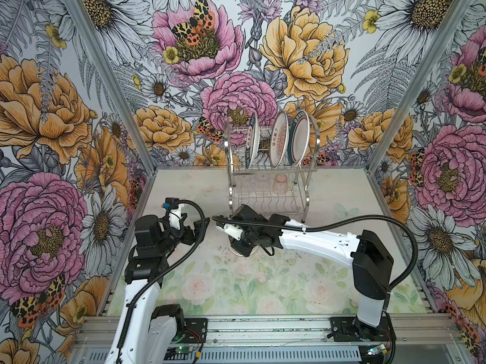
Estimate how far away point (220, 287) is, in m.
0.844
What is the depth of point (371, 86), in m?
0.961
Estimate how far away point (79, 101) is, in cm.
76.5
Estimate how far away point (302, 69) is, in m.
0.905
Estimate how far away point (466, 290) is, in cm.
73.1
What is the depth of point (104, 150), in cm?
89.0
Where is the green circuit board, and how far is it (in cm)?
(181, 349), 71.5 cm
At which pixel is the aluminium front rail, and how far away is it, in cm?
(436, 328), 76.8 cm
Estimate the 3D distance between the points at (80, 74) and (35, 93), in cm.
21.6
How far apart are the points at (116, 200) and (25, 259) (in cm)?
40.7
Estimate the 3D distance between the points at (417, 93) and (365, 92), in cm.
19.5
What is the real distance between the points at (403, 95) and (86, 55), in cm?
123.4
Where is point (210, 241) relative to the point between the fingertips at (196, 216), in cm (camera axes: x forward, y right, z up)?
19.3, 0.9, -12.7
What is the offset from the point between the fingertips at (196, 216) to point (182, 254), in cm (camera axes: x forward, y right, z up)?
14.7, -9.5, -17.1
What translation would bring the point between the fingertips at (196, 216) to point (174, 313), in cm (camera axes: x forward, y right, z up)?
-12.5, -3.4, -25.8
